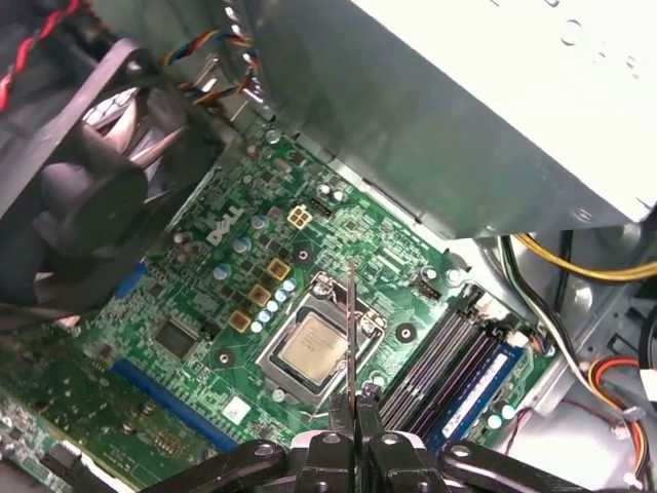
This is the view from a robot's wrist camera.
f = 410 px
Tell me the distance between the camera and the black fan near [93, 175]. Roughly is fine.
12 centimetres.
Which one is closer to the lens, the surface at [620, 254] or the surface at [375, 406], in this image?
The surface at [375, 406].
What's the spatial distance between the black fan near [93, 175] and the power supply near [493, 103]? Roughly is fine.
11 centimetres.
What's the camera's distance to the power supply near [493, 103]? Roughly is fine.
10 centimetres.
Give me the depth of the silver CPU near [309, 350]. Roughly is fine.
23 centimetres.
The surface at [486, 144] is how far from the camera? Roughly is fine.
11 centimetres.
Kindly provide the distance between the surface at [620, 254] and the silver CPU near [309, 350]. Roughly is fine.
20 centimetres.
